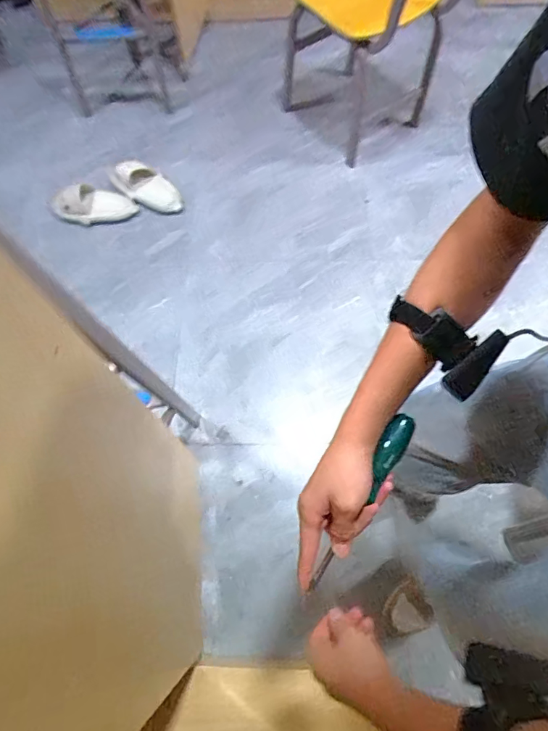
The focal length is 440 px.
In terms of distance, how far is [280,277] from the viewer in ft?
4.532

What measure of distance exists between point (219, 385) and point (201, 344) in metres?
0.148

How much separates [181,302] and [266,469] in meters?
0.576

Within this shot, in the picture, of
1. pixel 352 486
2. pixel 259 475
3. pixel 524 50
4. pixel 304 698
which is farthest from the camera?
pixel 259 475

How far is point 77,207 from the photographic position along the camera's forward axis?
4.747ft

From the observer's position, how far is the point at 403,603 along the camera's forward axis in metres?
1.016

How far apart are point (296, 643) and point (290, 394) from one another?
0.612 meters

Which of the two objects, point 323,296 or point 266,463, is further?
point 323,296

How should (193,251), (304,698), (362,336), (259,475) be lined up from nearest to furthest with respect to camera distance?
(304,698) → (259,475) → (362,336) → (193,251)

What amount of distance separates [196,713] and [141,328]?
37.26 inches

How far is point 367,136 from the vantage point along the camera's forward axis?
60.37 inches

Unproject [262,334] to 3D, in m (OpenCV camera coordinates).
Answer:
(-0.034, -0.092, 1.311)

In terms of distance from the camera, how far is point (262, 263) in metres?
1.404

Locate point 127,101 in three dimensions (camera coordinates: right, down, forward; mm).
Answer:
(-557, -1007, 1671)

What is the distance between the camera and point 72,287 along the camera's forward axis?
4.436 ft

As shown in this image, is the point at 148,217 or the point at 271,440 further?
the point at 148,217

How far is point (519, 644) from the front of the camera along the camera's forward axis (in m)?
0.522

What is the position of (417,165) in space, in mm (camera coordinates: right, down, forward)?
(497, -690, 1514)

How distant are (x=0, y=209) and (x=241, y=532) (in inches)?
49.25

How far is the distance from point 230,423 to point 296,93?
4.052 ft

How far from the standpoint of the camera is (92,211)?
4.787ft

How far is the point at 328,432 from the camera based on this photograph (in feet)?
3.949

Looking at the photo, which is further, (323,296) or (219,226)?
(219,226)
